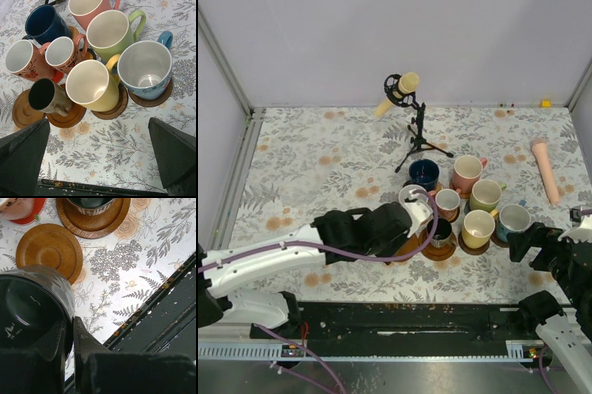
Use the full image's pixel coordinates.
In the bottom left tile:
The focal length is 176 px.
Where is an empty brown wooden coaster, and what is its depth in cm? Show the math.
Pixel: (49, 251)
Endpoints: (20, 240), (82, 260)
Size in pixels = sqrt((82 - 20)^2 + (260 - 240)^2) = 65 px
Actual size: about 10.4 cm
Depth = focal length * actual size / size in pixels = 176 * 10.4 / 65 = 28.2 cm
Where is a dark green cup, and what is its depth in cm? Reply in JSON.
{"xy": [12, 308], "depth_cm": 18.1}
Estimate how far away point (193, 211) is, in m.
0.256
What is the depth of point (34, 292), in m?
0.180
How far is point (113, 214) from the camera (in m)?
0.259
